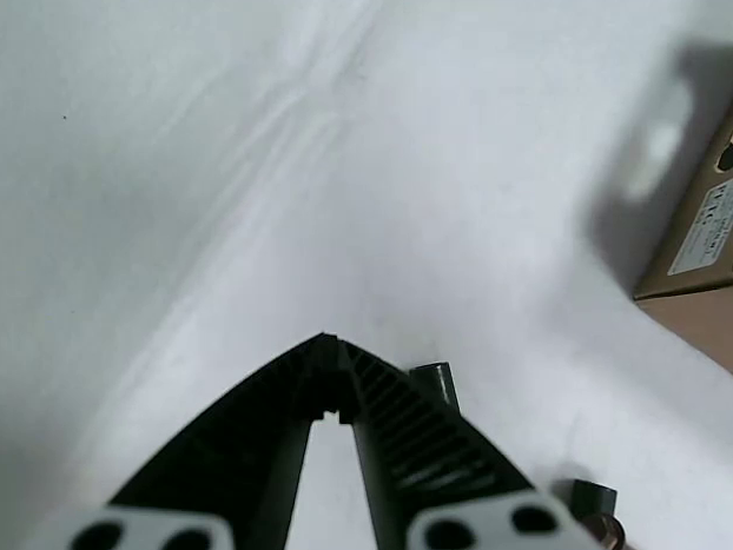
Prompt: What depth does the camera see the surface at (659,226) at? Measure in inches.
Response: 10.9

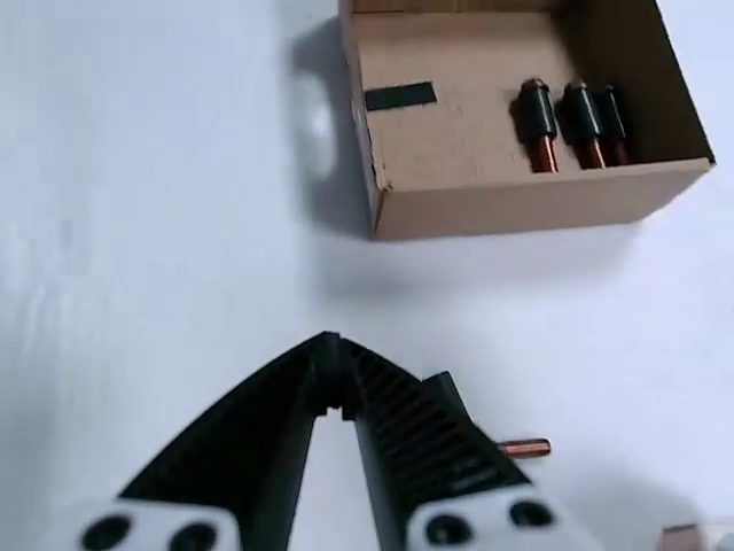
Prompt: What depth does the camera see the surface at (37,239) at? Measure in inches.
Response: 12.1

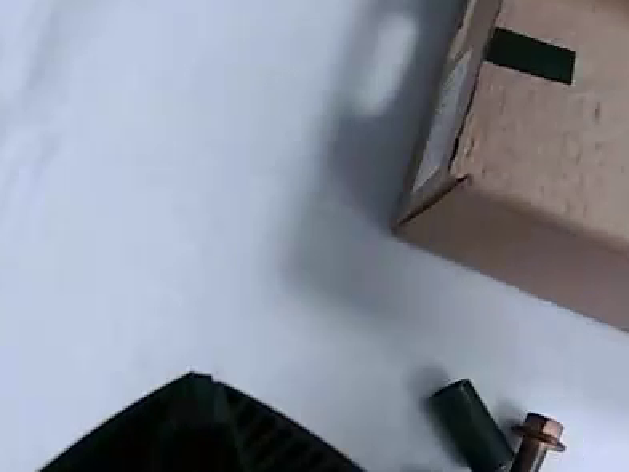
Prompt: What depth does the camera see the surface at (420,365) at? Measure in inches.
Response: 11.4

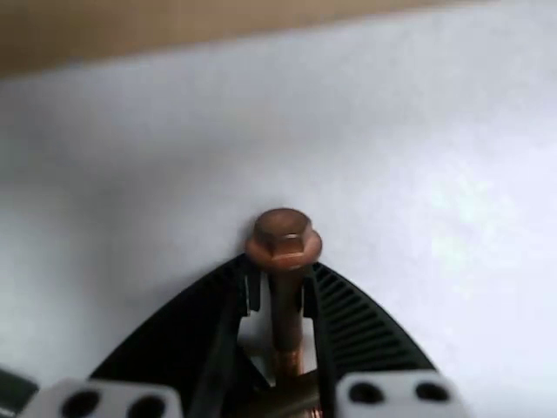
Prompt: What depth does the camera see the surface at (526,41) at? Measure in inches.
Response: 3.5

